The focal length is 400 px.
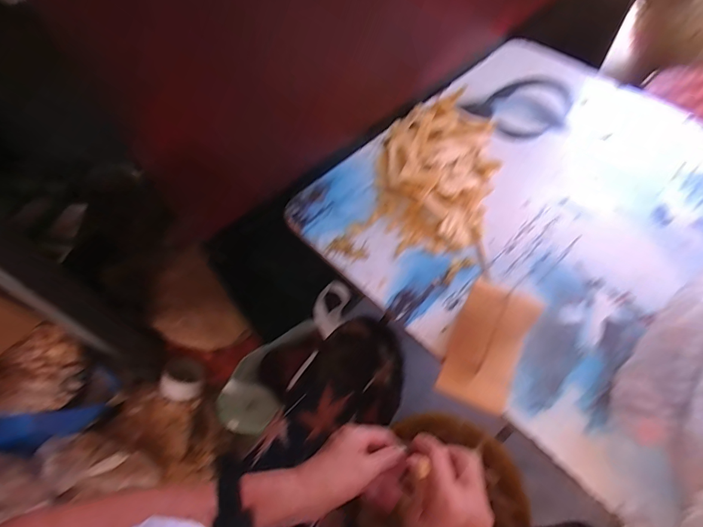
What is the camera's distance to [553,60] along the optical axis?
70.9 cm

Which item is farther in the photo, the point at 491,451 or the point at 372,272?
the point at 491,451

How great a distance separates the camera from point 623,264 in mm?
510

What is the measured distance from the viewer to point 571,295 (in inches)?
19.42

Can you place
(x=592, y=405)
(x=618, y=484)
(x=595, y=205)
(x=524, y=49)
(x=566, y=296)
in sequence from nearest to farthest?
(x=618, y=484) → (x=592, y=405) → (x=566, y=296) → (x=595, y=205) → (x=524, y=49)

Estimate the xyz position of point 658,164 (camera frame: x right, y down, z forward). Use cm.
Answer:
(44.6, -14.5, 58.8)

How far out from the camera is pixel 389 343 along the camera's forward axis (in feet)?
1.789

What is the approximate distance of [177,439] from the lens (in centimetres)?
87.2

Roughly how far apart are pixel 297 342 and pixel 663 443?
62.8 cm

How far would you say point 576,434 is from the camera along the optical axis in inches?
16.32

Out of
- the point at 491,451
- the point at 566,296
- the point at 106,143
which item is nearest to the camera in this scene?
the point at 566,296

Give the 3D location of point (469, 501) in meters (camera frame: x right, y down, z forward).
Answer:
(0.104, 0.210, 0.356)

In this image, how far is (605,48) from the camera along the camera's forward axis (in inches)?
46.85

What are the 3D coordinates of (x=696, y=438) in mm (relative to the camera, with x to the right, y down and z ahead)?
(338, 171, 396)

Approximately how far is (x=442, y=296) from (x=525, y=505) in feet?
1.144

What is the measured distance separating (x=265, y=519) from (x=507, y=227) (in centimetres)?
44.0

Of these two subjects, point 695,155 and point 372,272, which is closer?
point 372,272

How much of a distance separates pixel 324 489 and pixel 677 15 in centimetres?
146.6

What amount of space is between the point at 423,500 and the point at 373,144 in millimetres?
477

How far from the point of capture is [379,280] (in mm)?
514

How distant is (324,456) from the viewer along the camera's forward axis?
402mm

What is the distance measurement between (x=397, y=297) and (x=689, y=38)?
1.272 meters

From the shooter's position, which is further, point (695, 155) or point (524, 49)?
point (524, 49)
